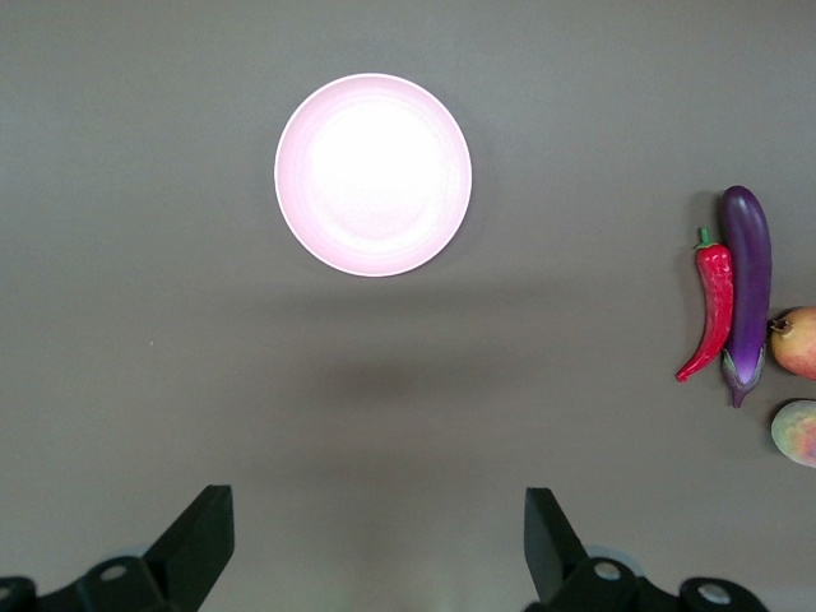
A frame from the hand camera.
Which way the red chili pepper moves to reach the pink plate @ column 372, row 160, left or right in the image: left.
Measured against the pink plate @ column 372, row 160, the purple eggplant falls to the right in the image.
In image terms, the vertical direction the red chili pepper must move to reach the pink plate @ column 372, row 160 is up.
